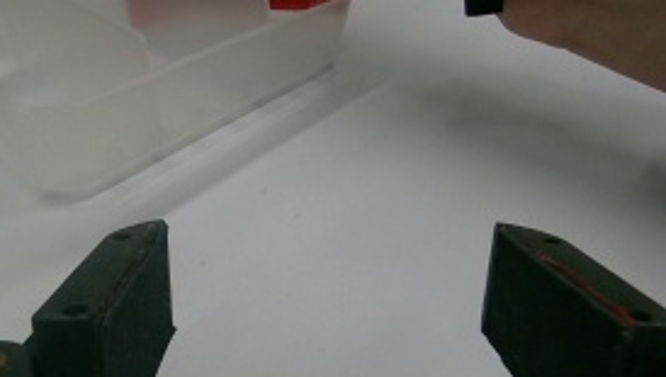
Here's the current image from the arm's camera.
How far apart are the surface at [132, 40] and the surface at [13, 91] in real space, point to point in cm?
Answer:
11.4cm.
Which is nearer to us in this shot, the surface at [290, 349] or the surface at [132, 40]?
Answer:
The surface at [290, 349].
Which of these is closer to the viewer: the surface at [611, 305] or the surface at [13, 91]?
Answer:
The surface at [611, 305].
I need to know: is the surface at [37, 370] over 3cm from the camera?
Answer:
Yep.
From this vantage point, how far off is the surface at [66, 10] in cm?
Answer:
23.7cm.
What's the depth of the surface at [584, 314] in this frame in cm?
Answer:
7.8cm.
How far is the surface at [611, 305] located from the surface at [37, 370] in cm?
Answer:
7.8cm.
